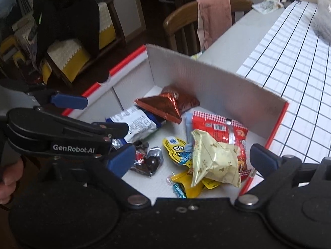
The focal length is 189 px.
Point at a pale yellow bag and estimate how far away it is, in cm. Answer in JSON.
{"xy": [215, 161], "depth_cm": 20.3}
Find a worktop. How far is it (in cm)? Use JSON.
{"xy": [324, 106], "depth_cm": 35.2}
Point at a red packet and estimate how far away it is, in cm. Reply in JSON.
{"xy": [223, 132], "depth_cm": 28.6}
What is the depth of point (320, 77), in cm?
41.1
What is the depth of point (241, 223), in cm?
4.6
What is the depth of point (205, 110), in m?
0.368
